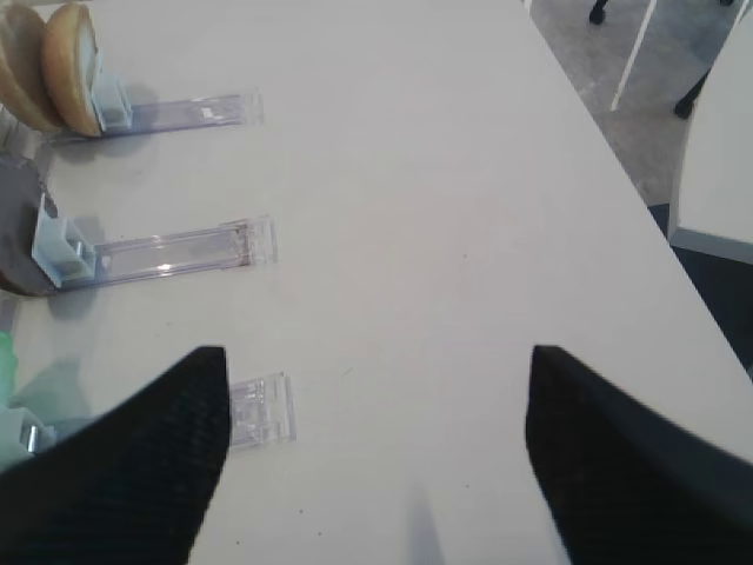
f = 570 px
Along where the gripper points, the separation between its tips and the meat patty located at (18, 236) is 6.5 in.
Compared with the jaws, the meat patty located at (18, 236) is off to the left.
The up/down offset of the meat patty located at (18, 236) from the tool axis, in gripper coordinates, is 0.9 in down.
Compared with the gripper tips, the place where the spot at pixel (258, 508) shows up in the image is lower.
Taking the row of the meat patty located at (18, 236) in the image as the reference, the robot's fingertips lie below it.
